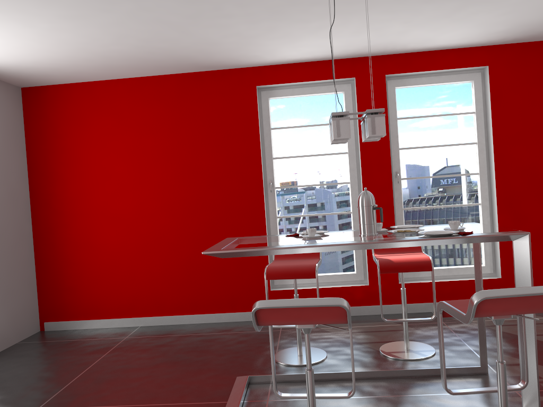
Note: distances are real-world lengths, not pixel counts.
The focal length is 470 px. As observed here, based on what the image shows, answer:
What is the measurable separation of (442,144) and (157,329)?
136 inches

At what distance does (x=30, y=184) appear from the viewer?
16.4ft

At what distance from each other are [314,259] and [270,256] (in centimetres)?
124

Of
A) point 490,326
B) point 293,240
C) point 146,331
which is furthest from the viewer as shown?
point 146,331

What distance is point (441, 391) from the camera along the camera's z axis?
9.51 ft

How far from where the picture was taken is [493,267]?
480 cm

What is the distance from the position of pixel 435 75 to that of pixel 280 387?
3.43 meters

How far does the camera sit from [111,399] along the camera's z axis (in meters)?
3.11

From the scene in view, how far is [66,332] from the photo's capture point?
4.91 meters

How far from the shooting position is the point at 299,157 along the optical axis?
4.91 metres

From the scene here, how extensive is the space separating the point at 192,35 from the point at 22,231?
2744 mm

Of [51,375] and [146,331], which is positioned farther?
[146,331]

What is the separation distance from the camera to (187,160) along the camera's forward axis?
4.87 metres

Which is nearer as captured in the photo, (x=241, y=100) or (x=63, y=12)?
(x=63, y=12)

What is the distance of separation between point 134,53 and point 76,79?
108 centimetres

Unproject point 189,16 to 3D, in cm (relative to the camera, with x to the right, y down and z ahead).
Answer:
(-59, -134, 337)

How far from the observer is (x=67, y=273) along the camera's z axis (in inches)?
197

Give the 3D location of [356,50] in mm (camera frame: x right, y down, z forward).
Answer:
(807, -1460, 4489)

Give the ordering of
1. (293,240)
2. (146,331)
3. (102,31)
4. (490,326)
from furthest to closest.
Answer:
(146,331), (490,326), (102,31), (293,240)

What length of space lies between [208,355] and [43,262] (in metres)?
2.31

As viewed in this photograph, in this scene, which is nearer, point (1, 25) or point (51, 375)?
point (1, 25)

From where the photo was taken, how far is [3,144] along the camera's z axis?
15.2 feet

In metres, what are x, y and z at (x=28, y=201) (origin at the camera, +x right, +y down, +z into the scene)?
(-2.57, -0.03, 4.98)
